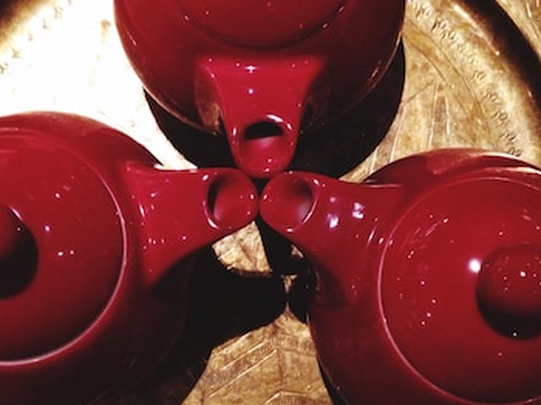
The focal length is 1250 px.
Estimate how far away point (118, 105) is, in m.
0.65
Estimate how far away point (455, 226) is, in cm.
50.3
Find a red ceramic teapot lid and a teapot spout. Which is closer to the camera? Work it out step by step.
Red ceramic teapot lid: at (496, 286), depth ~ 47.0 cm
Teapot spout: at (330, 228), depth ~ 52.6 cm
Comparison: 47.0 < 52.6
Closer to the camera: red ceramic teapot lid
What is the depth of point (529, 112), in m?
0.66
